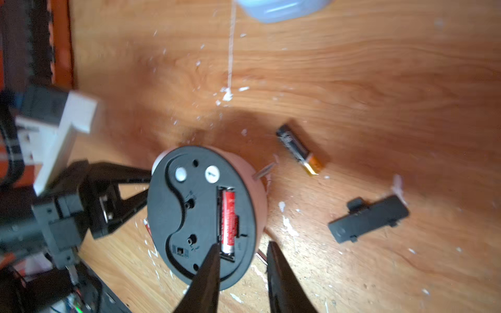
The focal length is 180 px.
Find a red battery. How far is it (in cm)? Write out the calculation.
Pixel: (228, 230)
Edge pixels: (228, 190), (228, 254)
Size in the image = 254 - 190 = 64 px
Actual size ≈ 4.8 cm
Distance = focal length * actual size / size in the image = 180 * 4.8 / 64 = 13.5 cm
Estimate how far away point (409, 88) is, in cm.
12.8
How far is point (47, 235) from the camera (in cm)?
15.0
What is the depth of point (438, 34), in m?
0.120
